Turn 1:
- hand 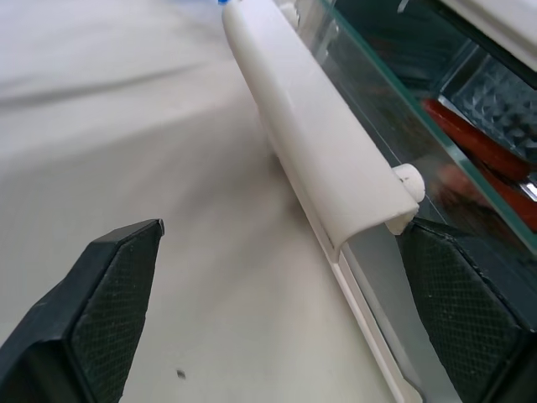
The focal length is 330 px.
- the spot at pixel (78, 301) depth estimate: 6.0 cm
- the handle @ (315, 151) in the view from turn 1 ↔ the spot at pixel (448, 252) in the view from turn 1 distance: 4.1 cm
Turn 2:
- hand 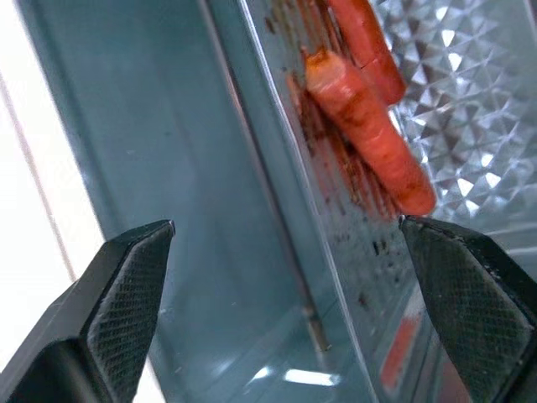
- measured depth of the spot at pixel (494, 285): 6.3 cm
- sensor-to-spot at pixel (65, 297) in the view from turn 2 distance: 6.2 cm
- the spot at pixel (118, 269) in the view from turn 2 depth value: 6.6 cm
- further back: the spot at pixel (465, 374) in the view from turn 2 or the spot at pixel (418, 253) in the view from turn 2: The spot at pixel (418, 253) in the view from turn 2
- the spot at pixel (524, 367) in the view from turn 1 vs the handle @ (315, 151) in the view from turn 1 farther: The handle @ (315, 151) in the view from turn 1
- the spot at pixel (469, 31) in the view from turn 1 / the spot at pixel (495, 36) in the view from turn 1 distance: 1.6 cm
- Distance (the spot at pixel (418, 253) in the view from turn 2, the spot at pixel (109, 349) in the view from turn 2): 8.0 cm
